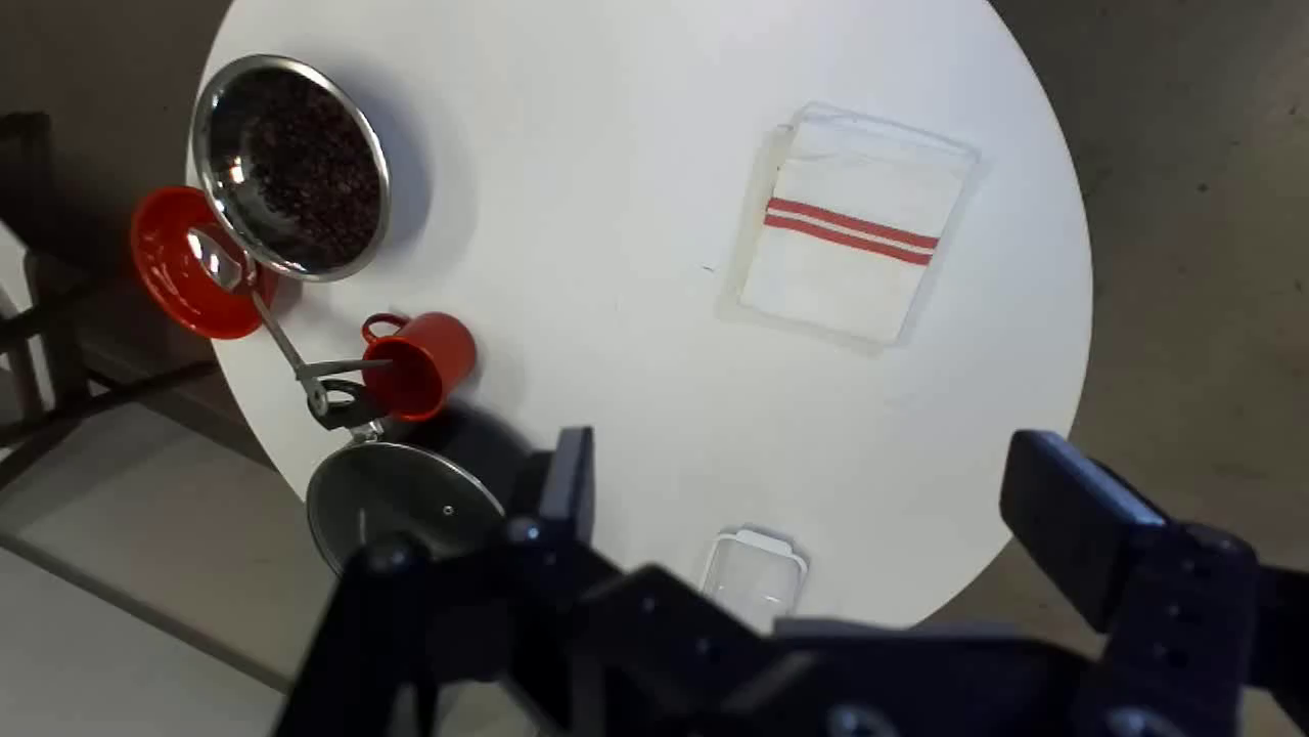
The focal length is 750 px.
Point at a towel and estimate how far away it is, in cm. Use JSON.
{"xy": [870, 175], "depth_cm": 62.1}
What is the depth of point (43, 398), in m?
2.09
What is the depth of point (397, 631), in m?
0.09
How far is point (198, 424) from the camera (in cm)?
224.2
